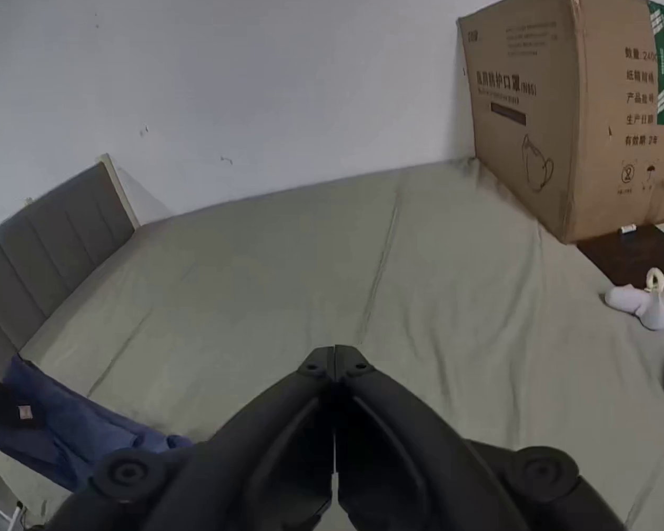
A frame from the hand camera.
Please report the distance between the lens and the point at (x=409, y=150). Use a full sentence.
The image puts the point at (x=409, y=150) at a depth of 0.985 meters.
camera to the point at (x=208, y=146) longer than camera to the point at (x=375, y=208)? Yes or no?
yes
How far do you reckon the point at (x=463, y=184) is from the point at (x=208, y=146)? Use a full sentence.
The vector from the point at (x=463, y=184) to the point at (x=208, y=146) has a length of 0.923 meters.
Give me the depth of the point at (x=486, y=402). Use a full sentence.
The point at (x=486, y=402) is at a depth of 0.313 meters.
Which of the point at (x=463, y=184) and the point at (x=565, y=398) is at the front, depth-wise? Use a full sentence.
Of the point at (x=463, y=184) and the point at (x=565, y=398), the one in front from the camera's view is the point at (x=565, y=398).
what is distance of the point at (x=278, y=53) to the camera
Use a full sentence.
In camera coordinates, the point at (x=278, y=53) has a depth of 0.812 meters.
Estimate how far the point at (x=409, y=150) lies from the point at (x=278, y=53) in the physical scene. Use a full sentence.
Going straight from the point at (x=278, y=53) to the point at (x=409, y=150) covers 0.573 meters.
